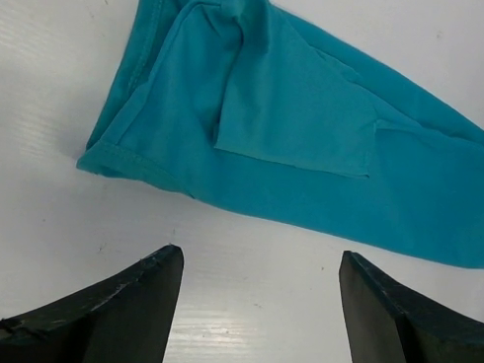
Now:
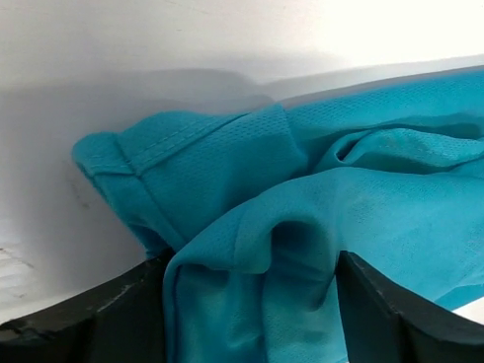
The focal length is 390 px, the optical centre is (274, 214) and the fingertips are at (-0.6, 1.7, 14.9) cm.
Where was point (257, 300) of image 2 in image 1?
[225, 80]
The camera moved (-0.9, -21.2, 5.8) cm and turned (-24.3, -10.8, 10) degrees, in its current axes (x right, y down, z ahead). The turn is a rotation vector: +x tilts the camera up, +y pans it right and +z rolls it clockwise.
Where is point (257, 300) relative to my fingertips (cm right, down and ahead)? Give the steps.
Same point in image 1: (225, 80)
Lens distortion: small
With the camera's turn undone = (225, 80) rotated by (24.3, 10.8, -10) degrees = (250, -140)
Shift in y = -140 - 300 = -440 px
Pixels from centre = -140 - 214 = -354 px
Depth = (focal length * move down - pixels from centre * move ahead) / shift = (390 * (-21.2) - (-354) * 5.8) / (-440) = (-8268 - (-2053.2)) / (-440) = -6214.8 / (-440) = 14.1 cm
Right of the camera = (x - centre x) * depth / focal length = (257 - 274) * 14.1 / 390 = -0.6 cm
Down from the camera = (y - centre y) * depth / focal length = (300 - 214) * 14.1 / 390 = 3.1 cm
From the fingertips = (right, down, depth) - fingertips = (-0.6, 3.1, 14.1) - (-0.6, 1.7, 14.9) = (0.0, 1.4, -0.8) cm
Is that point where the fingertips would close? yes
